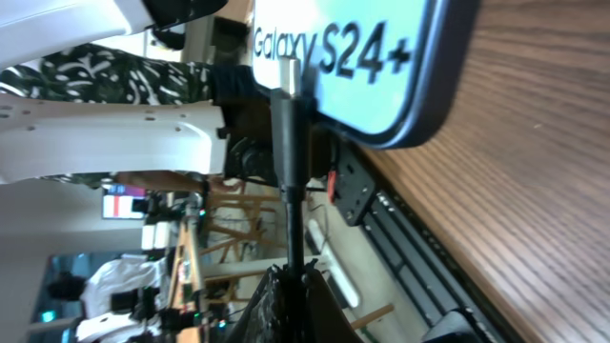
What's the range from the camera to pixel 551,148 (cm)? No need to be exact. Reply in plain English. The camera is separated from pixel 551,148 by 21 centimeters.
